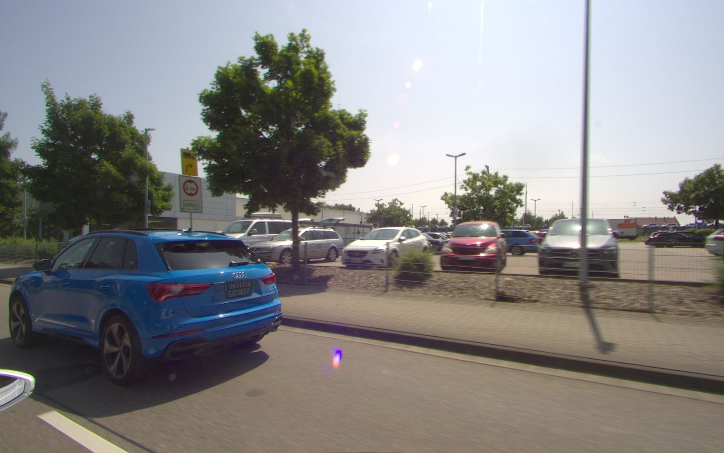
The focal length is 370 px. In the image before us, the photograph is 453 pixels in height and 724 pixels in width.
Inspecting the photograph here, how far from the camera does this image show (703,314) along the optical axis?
6.00m

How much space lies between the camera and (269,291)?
151 inches

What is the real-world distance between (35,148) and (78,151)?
2.46 m

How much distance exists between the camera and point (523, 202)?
29.2 metres

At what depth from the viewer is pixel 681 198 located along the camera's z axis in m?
37.3

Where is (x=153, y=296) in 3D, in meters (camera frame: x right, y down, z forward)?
(-2.00, 0.58, 3.53)

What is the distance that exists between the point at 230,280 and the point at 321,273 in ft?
24.8

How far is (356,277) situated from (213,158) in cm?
625

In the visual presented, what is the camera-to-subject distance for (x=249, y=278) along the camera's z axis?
3.61 m

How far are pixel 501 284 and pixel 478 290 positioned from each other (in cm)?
56

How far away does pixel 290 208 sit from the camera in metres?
12.3

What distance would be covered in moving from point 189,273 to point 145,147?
59.4 feet

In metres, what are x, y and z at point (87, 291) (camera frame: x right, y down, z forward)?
(-3.14, 0.63, 4.22)

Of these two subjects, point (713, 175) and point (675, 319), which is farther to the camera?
point (713, 175)

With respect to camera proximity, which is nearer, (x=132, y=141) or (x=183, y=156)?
(x=183, y=156)

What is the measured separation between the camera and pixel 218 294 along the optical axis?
339 centimetres

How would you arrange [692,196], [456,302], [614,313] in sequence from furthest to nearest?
[692,196] → [456,302] → [614,313]

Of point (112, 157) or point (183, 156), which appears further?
point (112, 157)

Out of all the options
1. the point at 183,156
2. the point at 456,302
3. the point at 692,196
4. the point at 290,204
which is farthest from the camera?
the point at 692,196

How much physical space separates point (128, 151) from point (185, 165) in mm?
5777

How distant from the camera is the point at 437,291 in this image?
8556 millimetres

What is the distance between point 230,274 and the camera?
3.56m

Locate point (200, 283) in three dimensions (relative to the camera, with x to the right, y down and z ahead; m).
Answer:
(-1.49, 0.45, 3.41)
